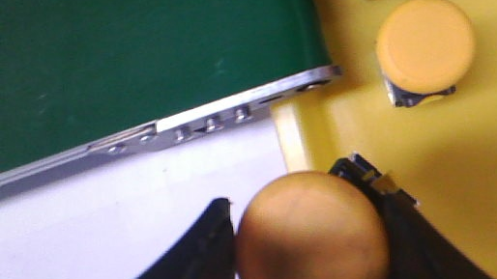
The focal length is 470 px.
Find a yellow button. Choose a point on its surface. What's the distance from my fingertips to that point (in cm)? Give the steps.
Where the fingertips would meet: at (318, 234), depth ≈ 11.7 cm
Yellow button: at (426, 40), depth ≈ 18.6 cm
Forward = object depth − fingertip depth = 18.6 − 11.7 = 6.9 cm
Right of the fingertips ≈ 4.4 cm
Down from the fingertips ≈ -5.7 cm
Total distance = √(forward² + right² + down²) = √(6.9² + 4.4² + (-5.7)²) = 10.0 cm
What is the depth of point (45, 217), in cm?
28.2
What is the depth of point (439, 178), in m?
0.254
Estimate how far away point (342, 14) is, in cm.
26.7
